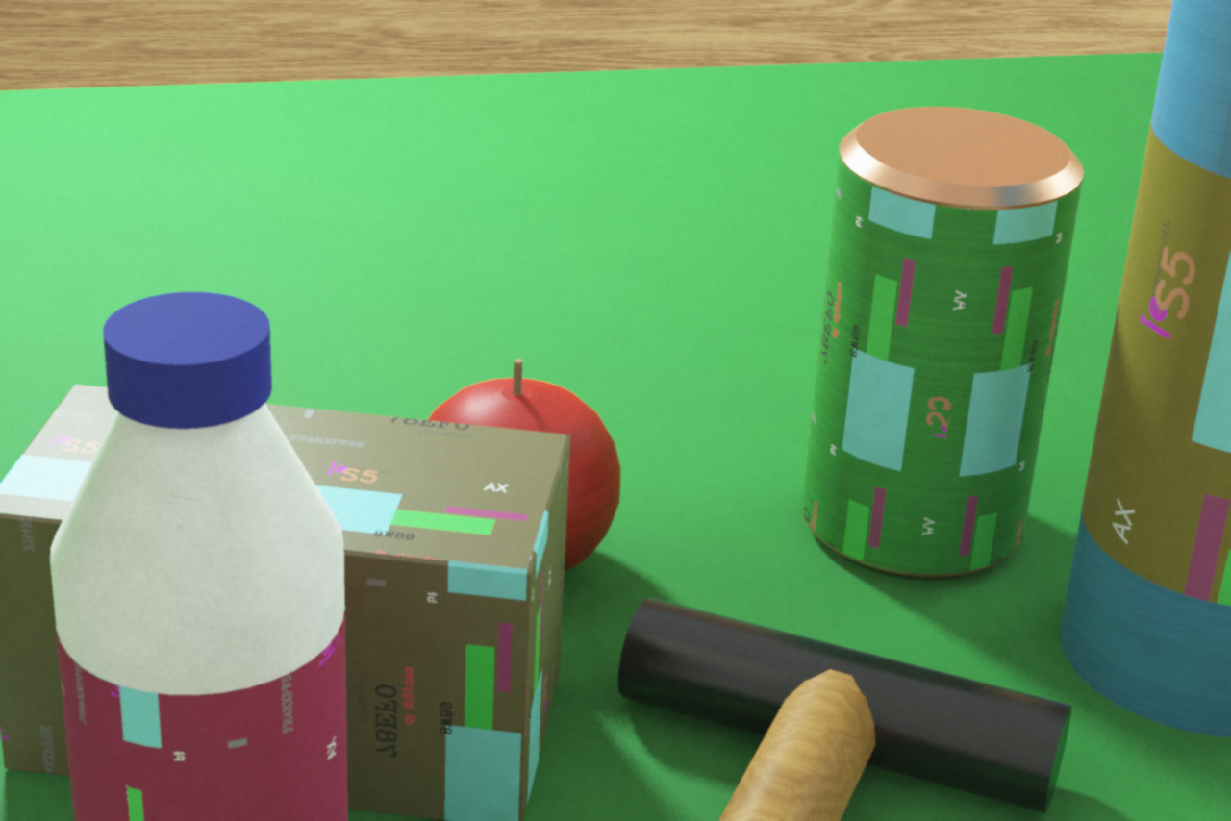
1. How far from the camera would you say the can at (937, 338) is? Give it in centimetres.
Approx. 57.0 centimeters.
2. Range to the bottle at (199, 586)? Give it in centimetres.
Approx. 38.7 centimeters.
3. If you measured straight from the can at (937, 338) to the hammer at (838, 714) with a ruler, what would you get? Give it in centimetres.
Approx. 11.4 centimeters.
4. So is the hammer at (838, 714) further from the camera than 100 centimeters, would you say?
No.
